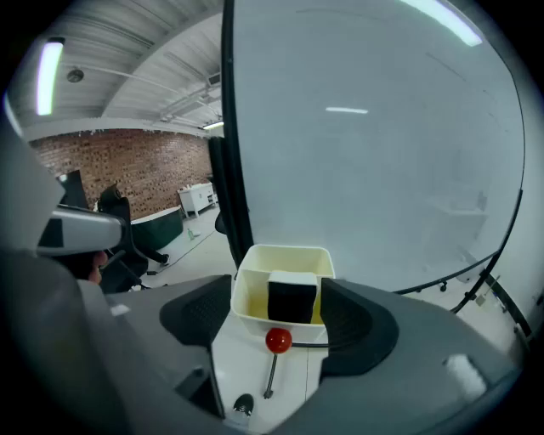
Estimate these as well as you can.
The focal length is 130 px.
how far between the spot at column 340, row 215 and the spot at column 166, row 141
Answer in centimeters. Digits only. 414.0
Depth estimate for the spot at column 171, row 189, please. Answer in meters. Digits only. 2.783
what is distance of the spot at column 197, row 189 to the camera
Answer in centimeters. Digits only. 311.2
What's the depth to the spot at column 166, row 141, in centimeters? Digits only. 246.5
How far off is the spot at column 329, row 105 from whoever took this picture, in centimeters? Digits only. 11.1
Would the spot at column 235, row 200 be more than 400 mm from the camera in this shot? no
